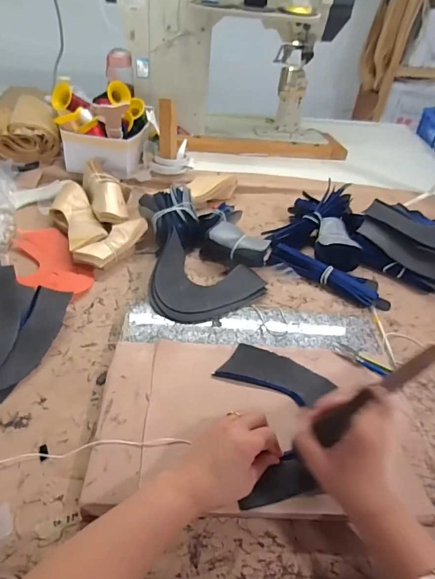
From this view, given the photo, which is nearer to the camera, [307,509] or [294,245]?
[307,509]

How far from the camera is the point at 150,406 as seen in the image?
47.7cm

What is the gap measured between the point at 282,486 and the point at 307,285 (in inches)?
14.33

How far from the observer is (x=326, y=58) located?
2217mm

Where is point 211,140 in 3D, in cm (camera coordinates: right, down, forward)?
(-1.6, -41.4, 105.2)

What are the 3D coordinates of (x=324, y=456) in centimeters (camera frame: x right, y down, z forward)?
(10.2, 16.0, 37.5)

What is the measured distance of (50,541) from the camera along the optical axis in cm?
38.2

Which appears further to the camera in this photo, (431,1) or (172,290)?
(431,1)

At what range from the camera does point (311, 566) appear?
0.39 metres

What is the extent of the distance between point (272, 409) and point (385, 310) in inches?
12.39

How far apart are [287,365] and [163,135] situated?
0.60 m

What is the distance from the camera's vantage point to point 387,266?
2.419ft

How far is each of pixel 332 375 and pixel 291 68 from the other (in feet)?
2.97

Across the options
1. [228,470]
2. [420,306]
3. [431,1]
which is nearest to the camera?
[228,470]

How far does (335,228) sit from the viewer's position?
2.470ft

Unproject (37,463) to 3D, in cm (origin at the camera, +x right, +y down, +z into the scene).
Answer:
(-20.6, 19.8, 43.5)

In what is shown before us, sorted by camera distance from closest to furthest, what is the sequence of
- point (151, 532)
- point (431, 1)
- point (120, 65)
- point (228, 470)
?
point (151, 532) → point (228, 470) → point (120, 65) → point (431, 1)

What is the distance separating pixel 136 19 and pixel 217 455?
1.00m

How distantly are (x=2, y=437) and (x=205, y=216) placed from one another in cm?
49.9

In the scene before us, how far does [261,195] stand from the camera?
0.91 metres

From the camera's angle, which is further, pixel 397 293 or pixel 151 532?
pixel 397 293

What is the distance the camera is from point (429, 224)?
0.74 metres

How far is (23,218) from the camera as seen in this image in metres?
0.78
